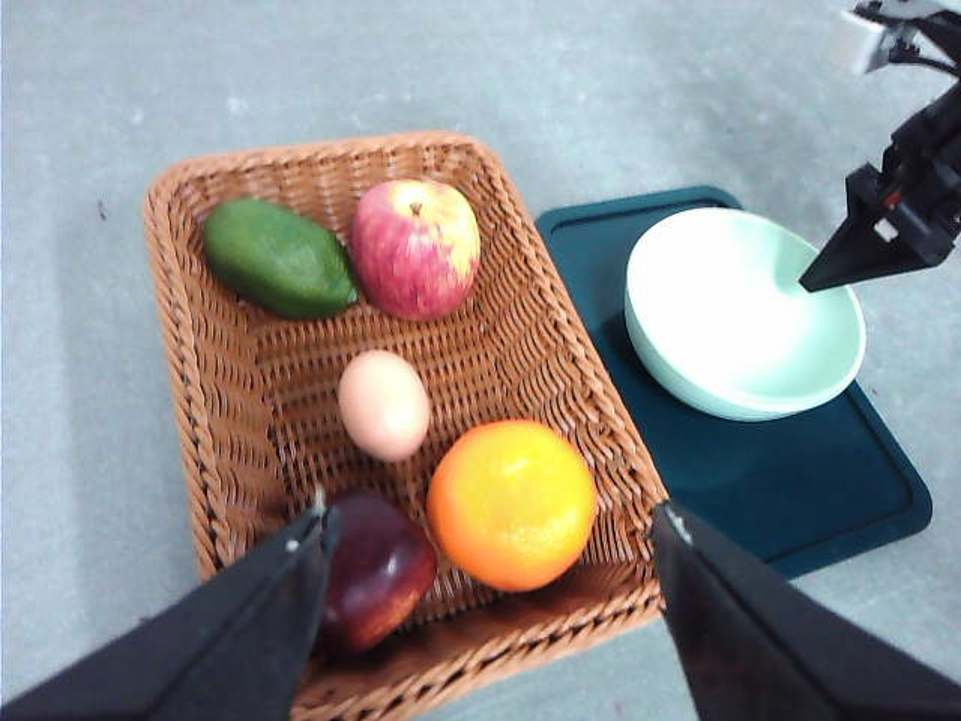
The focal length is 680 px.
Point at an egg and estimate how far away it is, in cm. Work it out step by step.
Pixel: (382, 397)
Edges: (365, 351), (401, 458)
Apparent size = sqrt((401 - 365)^2 + (458 - 351)^2) = 113 px
Physical size ≈ 5.9 cm
Distance = focal length * physical size / apparent size = 680 * 5.9 / 113 = 35.5 cm
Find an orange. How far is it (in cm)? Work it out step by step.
Pixel: (512, 496)
Edges: (446, 453), (580, 553)
Apparent size = sqrt((580 - 446)^2 + (553 - 453)^2) = 167 px
Physical size ≈ 7.4 cm
Distance = focal length * physical size / apparent size = 680 * 7.4 / 167 = 30.1 cm
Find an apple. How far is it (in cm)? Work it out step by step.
Pixel: (415, 239)
Edges: (413, 181), (413, 319)
Apparent size = 319 - 181 = 138 px
Physical size ≈ 7.6 cm
Distance = focal length * physical size / apparent size = 680 * 7.6 / 138 = 37.4 cm
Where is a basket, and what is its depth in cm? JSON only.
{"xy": [256, 374], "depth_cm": 36.5}
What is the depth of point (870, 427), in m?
0.427
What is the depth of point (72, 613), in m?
0.308
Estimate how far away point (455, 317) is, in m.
0.410
